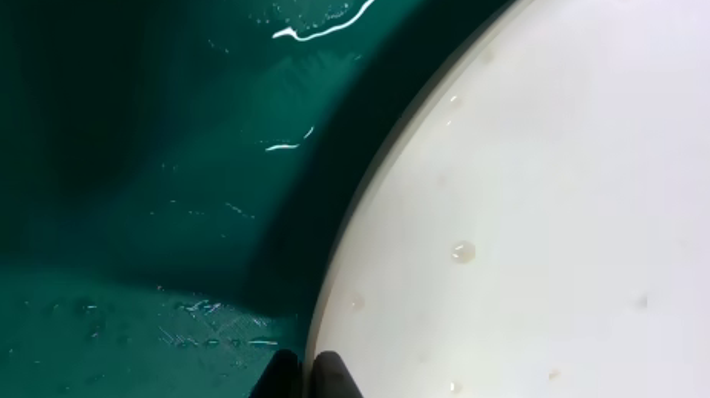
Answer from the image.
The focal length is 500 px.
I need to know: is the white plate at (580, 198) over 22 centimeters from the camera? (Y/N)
N
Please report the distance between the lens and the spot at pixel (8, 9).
7.1 centimeters
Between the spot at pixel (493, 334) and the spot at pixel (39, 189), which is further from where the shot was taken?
the spot at pixel (493, 334)
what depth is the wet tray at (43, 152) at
8.0 centimeters
